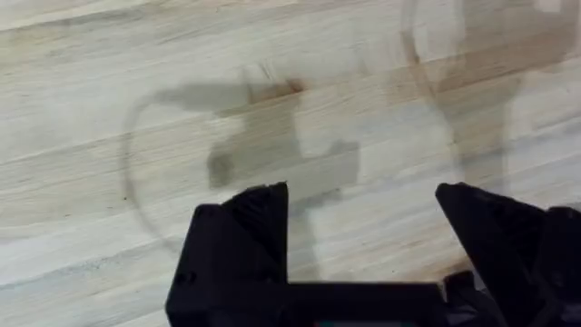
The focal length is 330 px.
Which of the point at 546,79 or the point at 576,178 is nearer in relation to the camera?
the point at 546,79

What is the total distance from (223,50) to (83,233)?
281mm

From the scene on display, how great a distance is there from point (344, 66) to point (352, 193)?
0.561ft

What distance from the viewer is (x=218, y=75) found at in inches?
15.98

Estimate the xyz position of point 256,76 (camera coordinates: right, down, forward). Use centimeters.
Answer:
(-3.9, -11.3, 41.4)

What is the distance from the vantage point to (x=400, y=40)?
44.2 cm

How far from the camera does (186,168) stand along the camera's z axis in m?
0.414

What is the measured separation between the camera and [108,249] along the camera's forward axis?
0.410 metres

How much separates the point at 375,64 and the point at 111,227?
39.6 cm

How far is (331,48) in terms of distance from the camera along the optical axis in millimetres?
427

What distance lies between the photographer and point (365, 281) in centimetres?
47.9

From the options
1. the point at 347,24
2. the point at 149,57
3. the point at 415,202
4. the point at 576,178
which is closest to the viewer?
the point at 149,57

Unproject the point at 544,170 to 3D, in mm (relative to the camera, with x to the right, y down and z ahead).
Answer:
(395, 5, 509)

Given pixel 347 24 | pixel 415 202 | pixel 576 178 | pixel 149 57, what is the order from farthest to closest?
pixel 576 178
pixel 415 202
pixel 347 24
pixel 149 57

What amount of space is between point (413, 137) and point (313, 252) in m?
0.213

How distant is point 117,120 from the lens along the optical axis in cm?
39.3

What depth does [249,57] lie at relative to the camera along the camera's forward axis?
41.0cm

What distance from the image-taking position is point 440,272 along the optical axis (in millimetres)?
499

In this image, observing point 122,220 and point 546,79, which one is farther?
point 546,79

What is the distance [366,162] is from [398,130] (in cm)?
6.4

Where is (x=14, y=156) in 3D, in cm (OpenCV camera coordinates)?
(-31.3, -1.2, 37.8)

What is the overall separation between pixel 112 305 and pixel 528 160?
623 millimetres

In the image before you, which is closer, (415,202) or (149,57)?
(149,57)
